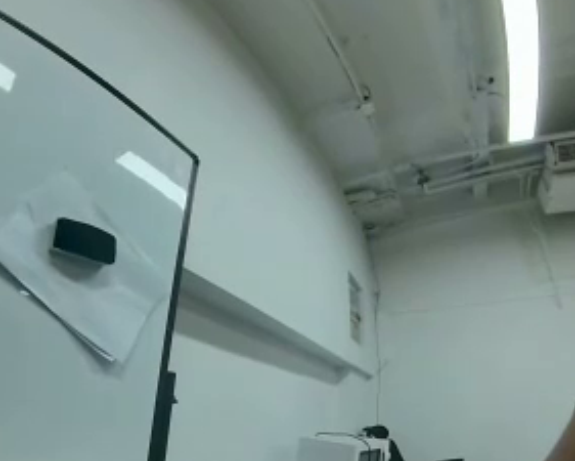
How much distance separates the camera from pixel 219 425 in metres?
1.05

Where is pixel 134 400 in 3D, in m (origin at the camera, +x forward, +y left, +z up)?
(0.455, 0.276, -0.305)

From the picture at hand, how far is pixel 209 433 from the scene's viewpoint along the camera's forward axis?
0.99 metres

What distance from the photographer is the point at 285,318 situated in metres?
1.45

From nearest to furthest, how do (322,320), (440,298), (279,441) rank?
(279,441) < (322,320) < (440,298)

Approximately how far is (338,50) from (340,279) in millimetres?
1548

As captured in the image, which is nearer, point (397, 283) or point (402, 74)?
point (402, 74)

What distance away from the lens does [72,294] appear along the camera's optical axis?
1.377 feet

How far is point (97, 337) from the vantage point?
1.416ft

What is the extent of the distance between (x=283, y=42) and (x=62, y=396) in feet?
7.48

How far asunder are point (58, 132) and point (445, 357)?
3.31 metres

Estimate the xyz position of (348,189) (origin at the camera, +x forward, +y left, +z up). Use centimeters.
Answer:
(315.4, -59.2, 40.1)

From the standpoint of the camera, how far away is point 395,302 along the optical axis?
3269 millimetres

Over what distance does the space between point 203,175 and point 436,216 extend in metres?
3.08

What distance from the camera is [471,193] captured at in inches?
133.00

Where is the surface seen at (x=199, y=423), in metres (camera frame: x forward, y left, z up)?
(0.962, 0.309, -0.712)

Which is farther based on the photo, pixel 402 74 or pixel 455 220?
pixel 455 220

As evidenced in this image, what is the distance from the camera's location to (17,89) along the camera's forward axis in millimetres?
432

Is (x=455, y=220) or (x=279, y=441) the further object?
(x=455, y=220)

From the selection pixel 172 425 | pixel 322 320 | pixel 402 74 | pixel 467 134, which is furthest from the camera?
pixel 467 134

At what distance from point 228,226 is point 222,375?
62.1 centimetres

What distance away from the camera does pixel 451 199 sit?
351.9cm

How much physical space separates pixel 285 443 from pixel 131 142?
1.63 metres
